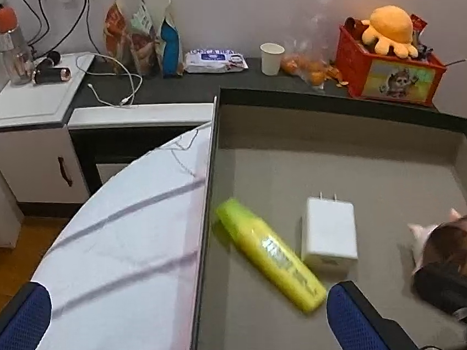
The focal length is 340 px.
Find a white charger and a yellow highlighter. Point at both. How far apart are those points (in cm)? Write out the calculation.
White charger: at (327, 233), depth: about 22.9 cm
Yellow highlighter: at (271, 253), depth: about 23.0 cm
Gap across the image: about 4.4 cm
Depth gap = 23.0 - 22.9 = 0.1 cm
Total distance = sqrt(gap across the image^2 + depth gap^2) = sqrt(4.4^2 + 0.1^2) = 4.4 cm
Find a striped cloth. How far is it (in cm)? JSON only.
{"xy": [116, 265], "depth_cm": 24.8}
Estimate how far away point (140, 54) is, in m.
0.974
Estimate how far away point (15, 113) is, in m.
0.890
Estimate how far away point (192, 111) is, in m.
0.896
